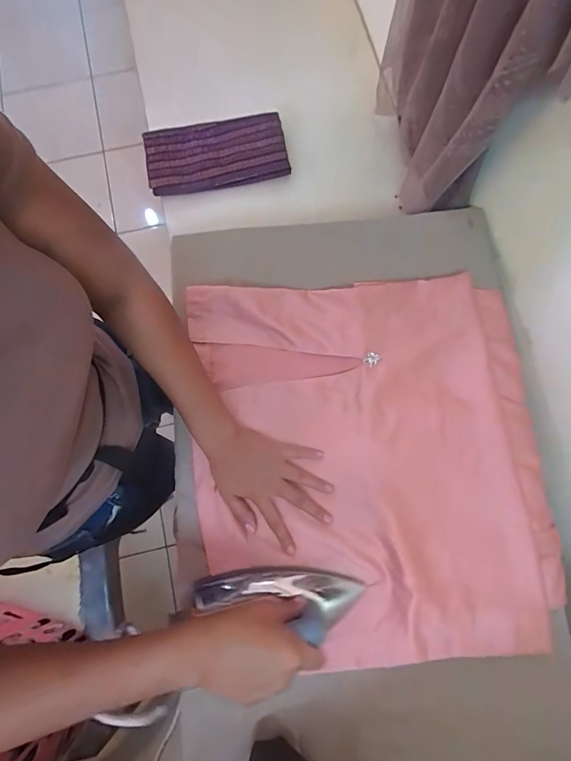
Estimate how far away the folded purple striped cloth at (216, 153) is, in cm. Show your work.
Endpoints: (146, 166), (285, 144)
True span: about 27.3 cm
Apparent span = sqrt((285 - 146)^2 + (166 - 144)^2) = 141 px
Focal length: about 370 px
Distance from the camera = focal length * true span / apparent span = 370 * 27.3 / 141 = 71.6 cm
